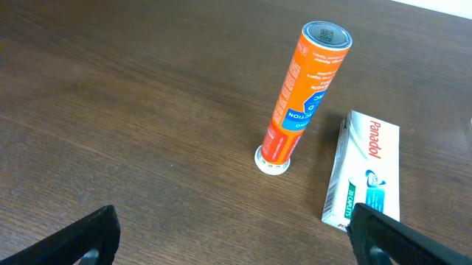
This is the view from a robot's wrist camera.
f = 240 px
> Find x, y, z, in cm, such that the orange cylindrical tube is at the fingertip point plus (x, y, z) along the camera axes x right, y down, z forward.
(4.9, -8.3, 3.4)
